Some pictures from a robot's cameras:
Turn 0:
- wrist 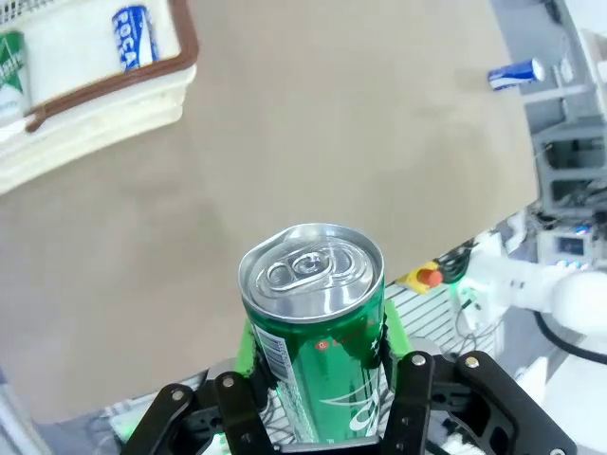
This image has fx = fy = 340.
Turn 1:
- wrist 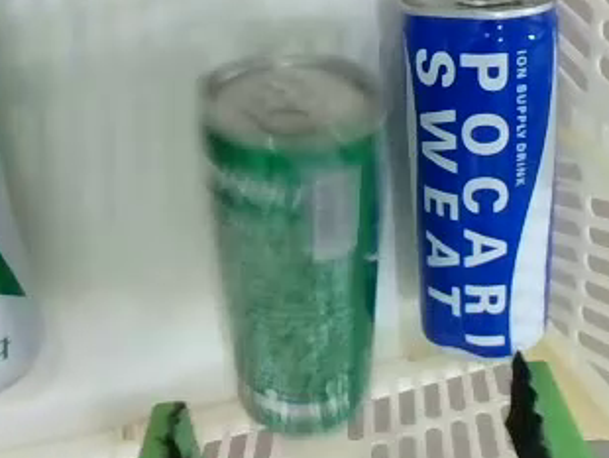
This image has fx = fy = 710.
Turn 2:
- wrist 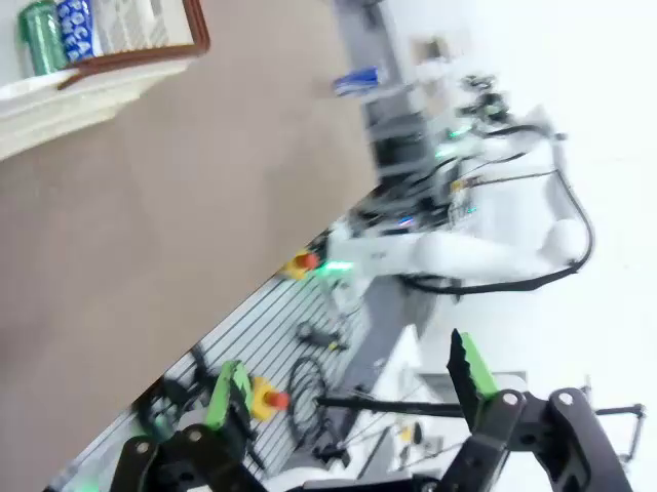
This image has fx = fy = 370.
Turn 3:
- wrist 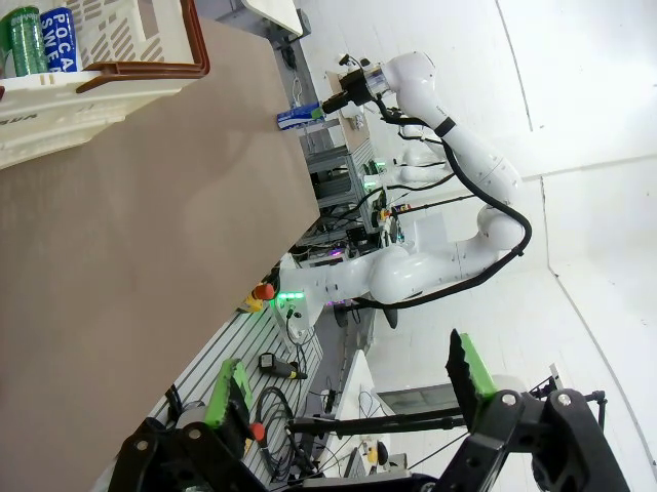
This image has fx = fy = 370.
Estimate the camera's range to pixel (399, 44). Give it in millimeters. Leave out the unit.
3473

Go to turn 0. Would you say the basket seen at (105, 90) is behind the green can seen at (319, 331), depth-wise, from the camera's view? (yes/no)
yes

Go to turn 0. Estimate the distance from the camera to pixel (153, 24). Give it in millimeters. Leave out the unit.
355

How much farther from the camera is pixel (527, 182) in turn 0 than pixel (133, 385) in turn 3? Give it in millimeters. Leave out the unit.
340

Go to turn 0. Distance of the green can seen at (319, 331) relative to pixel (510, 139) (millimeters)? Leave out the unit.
807

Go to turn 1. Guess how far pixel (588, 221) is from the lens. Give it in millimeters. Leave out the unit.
239

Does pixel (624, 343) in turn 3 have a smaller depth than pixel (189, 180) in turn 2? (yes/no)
no

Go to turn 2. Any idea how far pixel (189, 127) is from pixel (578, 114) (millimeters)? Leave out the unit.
3877

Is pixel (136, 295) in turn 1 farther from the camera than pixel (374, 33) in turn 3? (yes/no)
no

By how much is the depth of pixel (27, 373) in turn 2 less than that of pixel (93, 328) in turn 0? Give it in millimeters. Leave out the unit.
102

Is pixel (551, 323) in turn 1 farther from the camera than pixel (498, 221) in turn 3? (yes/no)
no

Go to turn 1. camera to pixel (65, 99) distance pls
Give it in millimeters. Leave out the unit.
229

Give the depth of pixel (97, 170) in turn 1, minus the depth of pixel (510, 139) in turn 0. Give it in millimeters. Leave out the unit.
-459

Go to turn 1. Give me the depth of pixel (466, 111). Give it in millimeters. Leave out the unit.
216

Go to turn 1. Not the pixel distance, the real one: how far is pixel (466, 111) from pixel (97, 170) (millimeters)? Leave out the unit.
127

